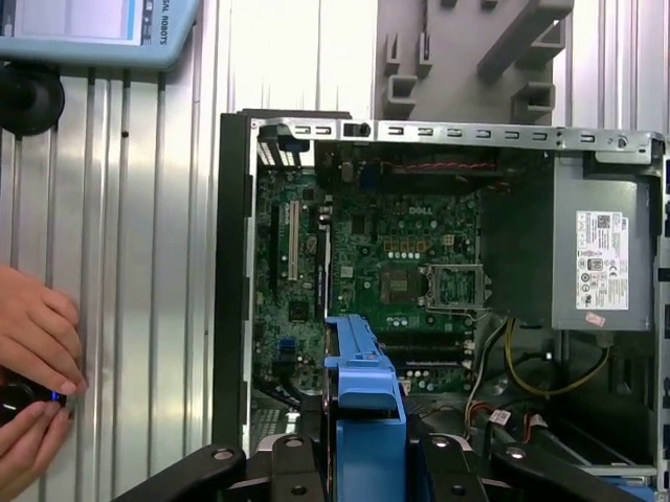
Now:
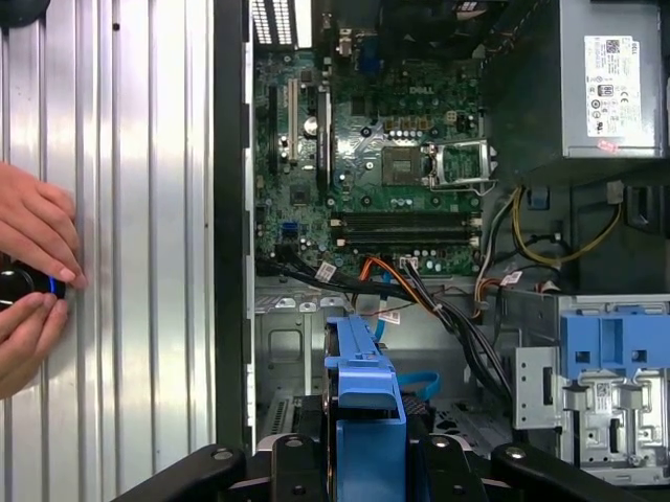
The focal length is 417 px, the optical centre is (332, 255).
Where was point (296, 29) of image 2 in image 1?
[299, 154]
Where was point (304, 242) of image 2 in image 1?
[300, 359]
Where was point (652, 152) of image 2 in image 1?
[638, 325]
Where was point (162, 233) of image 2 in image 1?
[163, 339]
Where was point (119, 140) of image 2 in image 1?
[124, 246]
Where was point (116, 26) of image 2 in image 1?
[125, 134]
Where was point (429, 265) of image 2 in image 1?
[422, 384]
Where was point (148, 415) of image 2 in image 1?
out of view
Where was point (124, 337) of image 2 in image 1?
[123, 435]
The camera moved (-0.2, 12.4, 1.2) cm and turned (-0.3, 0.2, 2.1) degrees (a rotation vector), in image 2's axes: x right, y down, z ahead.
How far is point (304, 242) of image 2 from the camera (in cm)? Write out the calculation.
Same point in image 1: (300, 359)
Lens distortion: small
With the camera's turn undone = (300, 359) rotated by (0.3, -0.2, -2.1) degrees = (302, 358)
Disparity in y = 358 - 242 = 116 px
Pixels from centre = 358 - 255 = 103 px
Depth = (focal length * move down - pixels from centre * move ahead) / disparity = (417 * 12.4 - 103 * 1.2) / 116 = (5170.8 - 123.6) / 116 = 5047.2 / 116 = 43.5 cm
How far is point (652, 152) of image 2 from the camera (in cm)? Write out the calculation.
Same point in image 1: (638, 325)
Lens distortion: small
With the camera's turn undone = (638, 325) rotated by (0.3, -0.2, -2.1) degrees = (638, 311)
Disparity in y = 311 - 152 = 159 px
Pixels from centre = 311 - 255 = 56 px
Depth = (focal length * move down - pixels from centre * move ahead) / disparity = (417 * 12.4 - 56 * 1.2) / 159 = (5170.8 - 67.2) / 159 = 5103.6 / 159 = 32.1 cm
